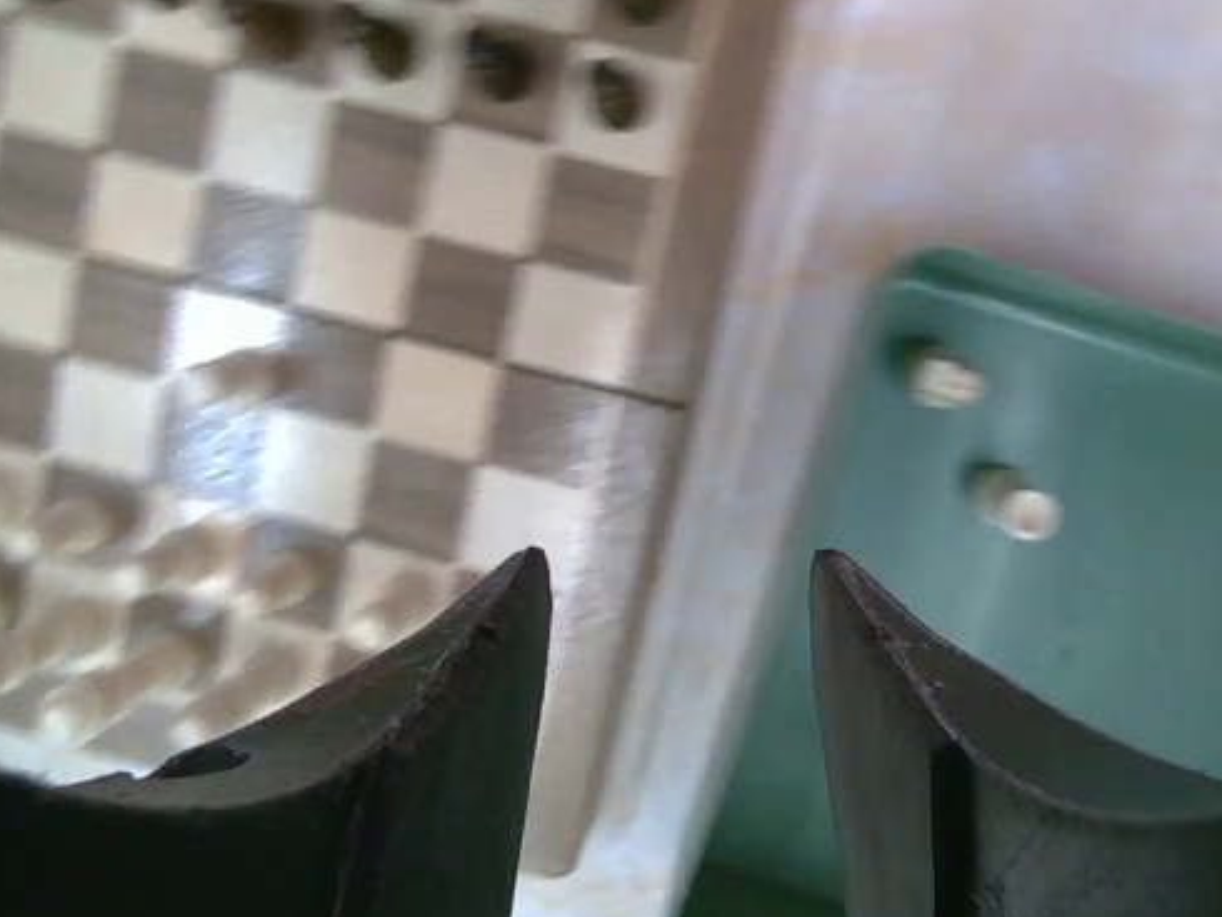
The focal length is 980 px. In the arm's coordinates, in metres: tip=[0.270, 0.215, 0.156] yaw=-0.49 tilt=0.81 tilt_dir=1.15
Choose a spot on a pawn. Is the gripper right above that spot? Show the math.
Pawn: at (386, 41)
Where the gripper would land: (720, 476)
Gap right in the image ≈ -0.086 m
Gap up in the image ≈ 0.114 m
Image right, in the arm's axes = (cos(yaw), sin(yaw)) = (cos(-0.49), sin(-0.49)) = (0.882, -0.471)
Image up, in the arm's axes = (-sin(yaw), cos(yaw)) = (0.471, 0.882)
Move = gap right × image right + gap up × image up = -0.086 × (0.882, -0.471) + 0.114 × (0.471, 0.882) = (-0.022, 0.141) m
Goal = tip + move = (0.270, 0.215) + (-0.022, 0.141) = (0.248, 0.356) m
Length of the move = √((-0.022)² + 0.141²) = 0.143 m
Lined up (within 0.02 m)? 0.143 ≥ 0.02, so no
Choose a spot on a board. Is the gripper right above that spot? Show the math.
Board: at (468, 281)
Where the gripper would land: (720, 476)
Gap right in the image ≈ -0.068 m
Gap up in the image ≈ 0.055 m
Image right, in the arm's axes = (cos(yaw), sin(yaw)) = (cos(-0.49), sin(-0.49)) = (0.882, -0.471)
Image up, in the arm's axes = (-sin(yaw), cos(yaw)) = (0.471, 0.882)
Move = gap right × image right + gap up × image up = -0.068 × (0.882, -0.471) + 0.055 × (0.471, 0.882) = (-0.034, 0.081) m
Goal = tip + move = (0.270, 0.215) + (-0.034, 0.081) = (0.236, 0.296) m
Length of the move = √((-0.034)² + 0.081²) = 0.088 m
Lined up (within 0.02 m)? 0.088 ≥ 0.02, so no
